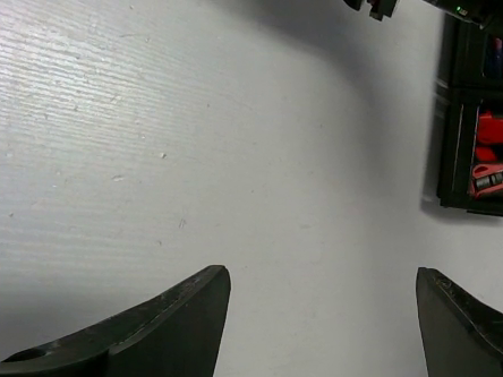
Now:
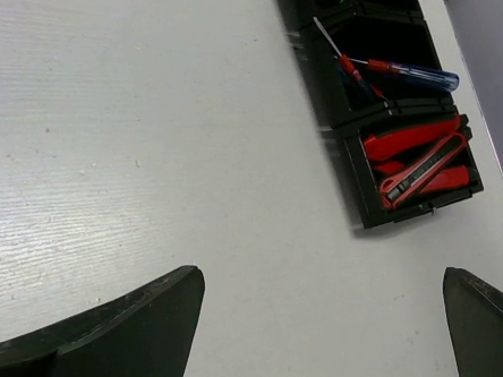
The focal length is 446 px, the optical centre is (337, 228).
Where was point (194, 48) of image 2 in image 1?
out of view
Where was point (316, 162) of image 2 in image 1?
[420, 114]
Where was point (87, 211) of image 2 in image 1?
[188, 48]
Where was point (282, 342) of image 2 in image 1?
[317, 284]
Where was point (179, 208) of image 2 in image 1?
[278, 95]
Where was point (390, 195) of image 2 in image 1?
[478, 182]
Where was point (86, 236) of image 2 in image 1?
[176, 76]
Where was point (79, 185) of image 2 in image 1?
[191, 14]
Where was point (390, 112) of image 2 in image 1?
out of view
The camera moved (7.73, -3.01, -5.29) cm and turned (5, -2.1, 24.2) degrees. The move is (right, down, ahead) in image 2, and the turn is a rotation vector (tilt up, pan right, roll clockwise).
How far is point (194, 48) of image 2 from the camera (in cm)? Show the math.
Same point in image 1: out of view, so can't triangulate
Depth by eye ≈ 44.3 cm
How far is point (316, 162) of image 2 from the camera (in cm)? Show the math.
Same point in image 1: (420, 114)
Lens distortion: small
Without the rotation = (420, 114) rotated by (-5, 2.1, -24.2) degrees = (389, 126)
Parallax in x = 389 − 316 = 73 px
Pixels from centre = 389 − 337 = 52 px
Depth = (focal length × move right − pixels from centre × move ahead) / parallax = (446 × 7.73 − 52 × (-5.29)) / 73 = (3447.58 − (-275.08)) / 73 = 3722.66 / 73 = 51.0 cm
